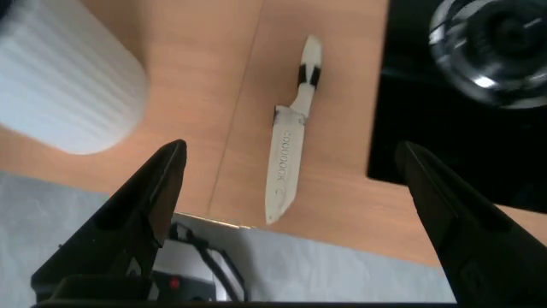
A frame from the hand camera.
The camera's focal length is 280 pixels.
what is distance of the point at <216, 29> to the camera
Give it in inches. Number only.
17
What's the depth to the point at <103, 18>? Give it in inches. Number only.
17
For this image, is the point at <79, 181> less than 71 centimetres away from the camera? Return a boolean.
True
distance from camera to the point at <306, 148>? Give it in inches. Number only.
16
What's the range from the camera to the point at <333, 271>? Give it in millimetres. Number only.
1102
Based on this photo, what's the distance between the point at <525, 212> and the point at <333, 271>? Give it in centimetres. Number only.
83
